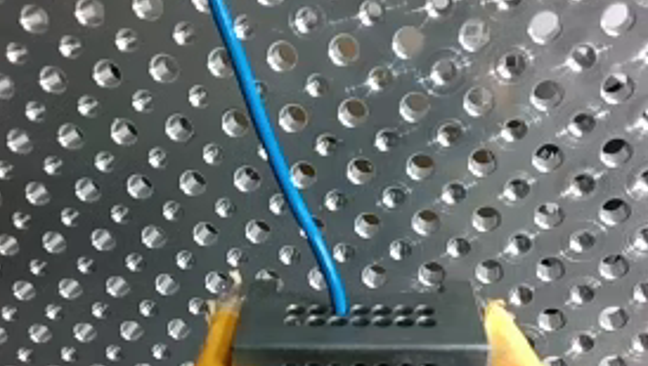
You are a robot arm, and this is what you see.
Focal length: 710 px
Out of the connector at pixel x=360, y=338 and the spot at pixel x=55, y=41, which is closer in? connector at pixel x=360, y=338
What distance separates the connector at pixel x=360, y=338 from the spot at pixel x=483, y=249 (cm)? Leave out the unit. 13
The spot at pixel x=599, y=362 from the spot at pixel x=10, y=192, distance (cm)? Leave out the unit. 22
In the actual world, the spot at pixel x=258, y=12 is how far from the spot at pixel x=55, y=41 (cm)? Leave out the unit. 7
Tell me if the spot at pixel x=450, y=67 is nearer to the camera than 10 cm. Nope.
